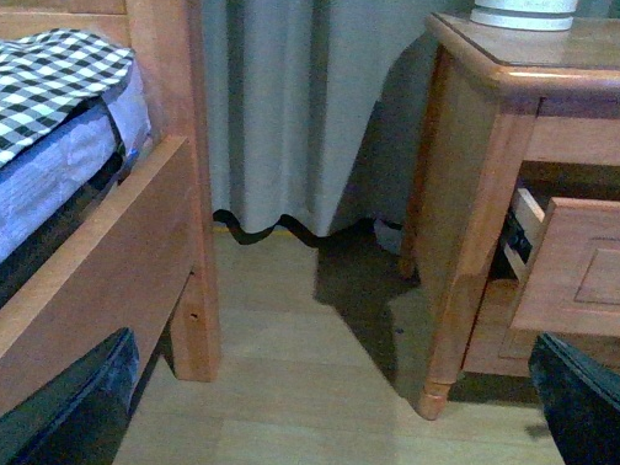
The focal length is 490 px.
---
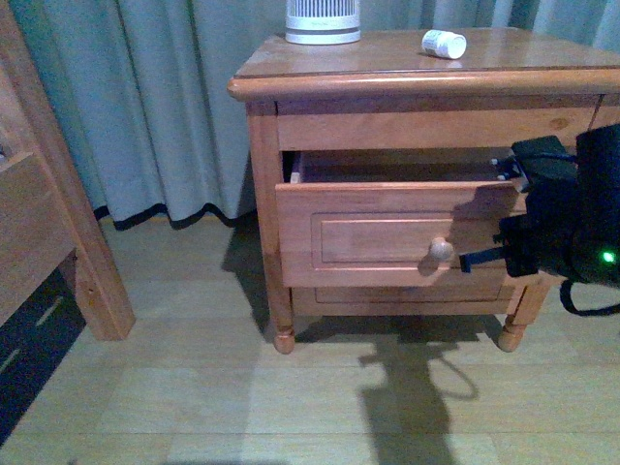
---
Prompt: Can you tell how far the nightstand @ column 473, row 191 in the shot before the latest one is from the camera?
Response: 0.509 m from the camera.

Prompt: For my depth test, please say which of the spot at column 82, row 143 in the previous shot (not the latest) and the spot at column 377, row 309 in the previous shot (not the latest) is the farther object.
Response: The spot at column 377, row 309 in the previous shot (not the latest) is further away.

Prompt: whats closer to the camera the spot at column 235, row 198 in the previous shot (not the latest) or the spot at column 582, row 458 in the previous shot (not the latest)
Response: The nearer one is the spot at column 582, row 458 in the previous shot (not the latest).

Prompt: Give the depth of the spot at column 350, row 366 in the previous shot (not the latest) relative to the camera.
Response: About 0.772 m from the camera.

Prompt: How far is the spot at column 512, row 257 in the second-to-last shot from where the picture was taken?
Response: 0.502 m.

